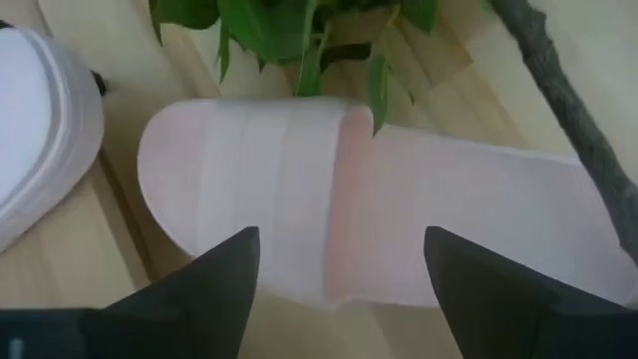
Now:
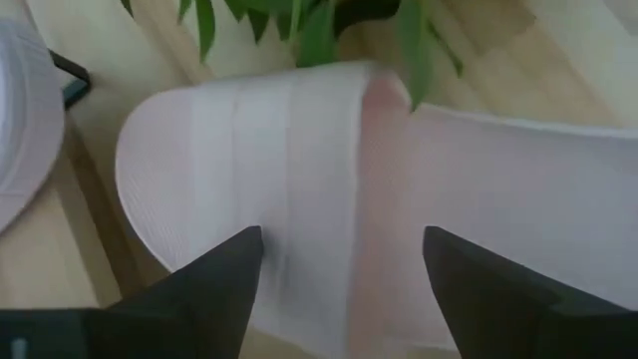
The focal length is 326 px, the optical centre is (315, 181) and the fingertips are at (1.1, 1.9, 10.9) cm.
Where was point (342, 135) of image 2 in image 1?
[325, 153]
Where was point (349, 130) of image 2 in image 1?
[330, 150]
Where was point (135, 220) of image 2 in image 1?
[156, 212]
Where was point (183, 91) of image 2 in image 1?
[198, 105]
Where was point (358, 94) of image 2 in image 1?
[337, 124]
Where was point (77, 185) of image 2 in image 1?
[105, 179]
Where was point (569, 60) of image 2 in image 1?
[495, 94]
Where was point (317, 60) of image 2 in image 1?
[307, 93]
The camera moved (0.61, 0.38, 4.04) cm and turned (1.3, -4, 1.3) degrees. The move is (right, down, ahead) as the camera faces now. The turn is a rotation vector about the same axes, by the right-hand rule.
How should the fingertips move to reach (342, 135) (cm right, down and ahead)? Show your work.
In image 1: (325, 153)
Lens distortion: small
With the camera's turn undone = (325, 153) rotated by (-1.3, 4, -1.3) degrees = (347, 160)
Parallax in y = 160 − 135 = 25 px
Pixels from centre = 160 − 181 = -21 px
Depth = (focal length × move down − pixels from centre × move ahead) / parallax = (326 × 0.38 − (-21) × 4.04) / 25 = (123.88 − (-84.84)) / 25 = 208.72 / 25 = 8.3 cm
Right of the camera = (x − centre x) × depth / focal length = (342 − 315) × 8.3 / 326 = 0.7 cm
Down from the camera = (y − centre y) × depth / focal length = (135 − 181) × 8.3 / 326 = -1.2 cm
Offset = (right, down, depth) − fingertips = (0.7, -1.2, 8.3) − (1.1, 1.9, 10.9) = (-0.4, -3.1, -2.6) cm
If I closed now, would that point be between the fingertips? no
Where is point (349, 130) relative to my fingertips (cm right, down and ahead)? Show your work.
In image 1: (330, 150)
Lens distortion: small
With the camera's turn undone = (330, 150) rotated by (-1.3, 4, -1.3) degrees = (352, 157)
Parallax in y = 157 − 130 = 27 px
Pixels from centre = 157 − 181 = -24 px
Depth = (focal length × move down − pixels from centre × move ahead) / parallax = (326 × 0.38 − (-24) × 4.04) / 27 = (123.88 − (-96.96)) / 27 = 220.84 / 27 = 8.2 cm
Right of the camera = (x − centre x) × depth / focal length = (349 − 315) × 8.2 / 326 = 0.9 cm
Down from the camera = (y − centre y) × depth / focal length = (130 − 181) × 8.2 / 326 = -1.3 cm
Offset = (right, down, depth) − fingertips = (0.9, -1.3, 8.2) − (1.1, 1.9, 10.9) = (-0.2, -3.2, -2.7) cm
If I closed now, would that point be between the fingertips? no
